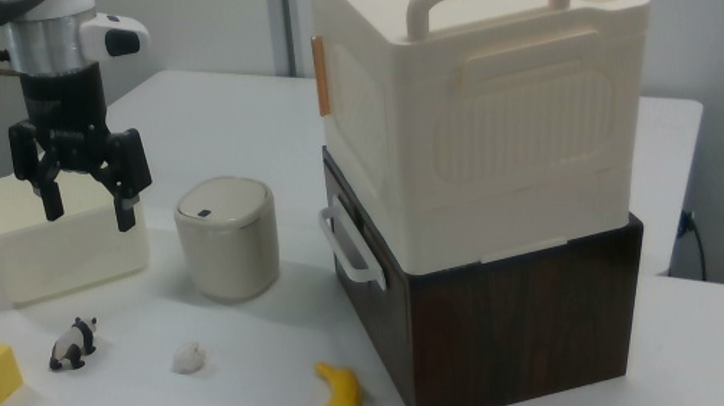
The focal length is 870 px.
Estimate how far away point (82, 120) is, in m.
0.820
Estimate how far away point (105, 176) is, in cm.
84.7
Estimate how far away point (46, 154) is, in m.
0.862
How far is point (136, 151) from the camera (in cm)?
84.0
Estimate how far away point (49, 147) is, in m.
0.854
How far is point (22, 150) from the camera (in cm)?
88.3
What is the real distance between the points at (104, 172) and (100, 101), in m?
0.067
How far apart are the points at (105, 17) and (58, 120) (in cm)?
10.4
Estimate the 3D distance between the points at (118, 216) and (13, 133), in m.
0.136
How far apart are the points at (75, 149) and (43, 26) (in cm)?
12.2
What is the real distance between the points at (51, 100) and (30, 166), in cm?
12.8
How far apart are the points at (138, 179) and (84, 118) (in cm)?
7.8
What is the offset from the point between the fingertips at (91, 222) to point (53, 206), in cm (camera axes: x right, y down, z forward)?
-4.1, -1.7, 1.0
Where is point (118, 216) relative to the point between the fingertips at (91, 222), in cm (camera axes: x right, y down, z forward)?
3.5, -0.4, -3.7
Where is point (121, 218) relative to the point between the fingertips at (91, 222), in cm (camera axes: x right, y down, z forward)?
3.8, -0.2, -3.7
